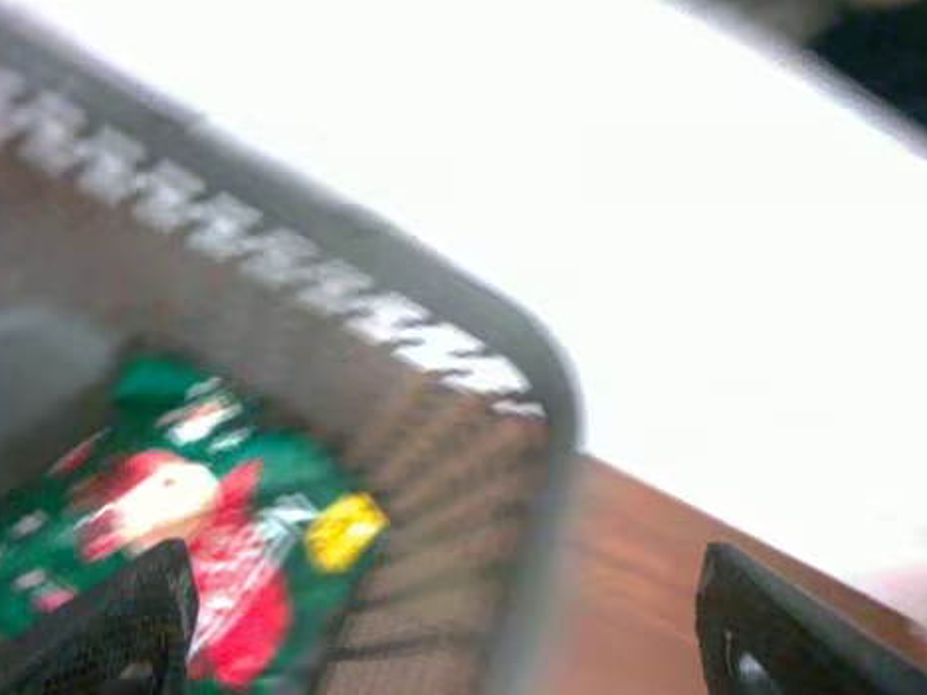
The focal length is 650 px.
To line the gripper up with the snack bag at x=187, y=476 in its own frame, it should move 6.4 inches to the left and 6.8 inches down.
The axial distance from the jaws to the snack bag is 10.0 inches.
